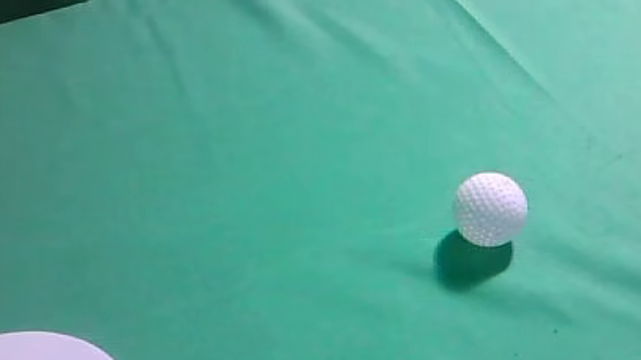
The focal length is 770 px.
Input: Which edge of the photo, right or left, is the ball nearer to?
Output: right
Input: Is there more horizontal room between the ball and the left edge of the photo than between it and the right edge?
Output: yes
